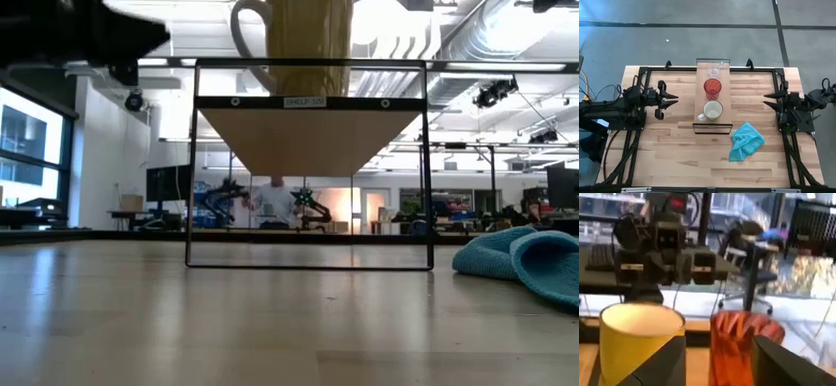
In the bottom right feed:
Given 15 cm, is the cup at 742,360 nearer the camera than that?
No.
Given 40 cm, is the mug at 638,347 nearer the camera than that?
Yes.
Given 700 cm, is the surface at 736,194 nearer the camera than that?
Yes.
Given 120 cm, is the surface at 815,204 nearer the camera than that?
No.
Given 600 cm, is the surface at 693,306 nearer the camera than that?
Yes.
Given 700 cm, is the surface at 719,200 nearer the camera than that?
Yes.
